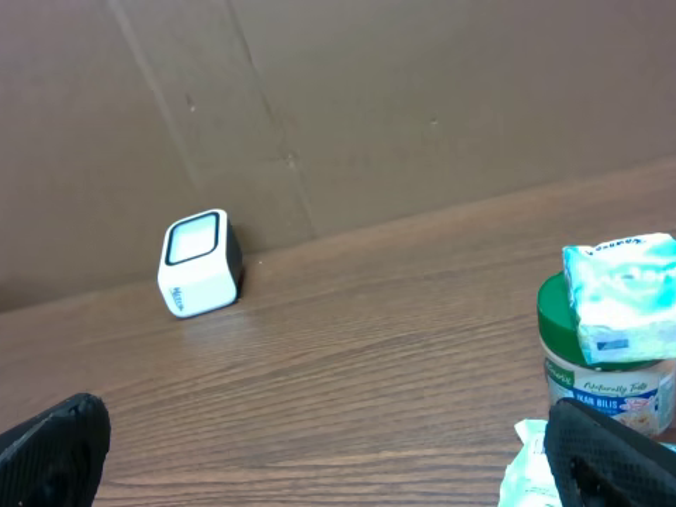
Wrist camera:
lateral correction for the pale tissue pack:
right
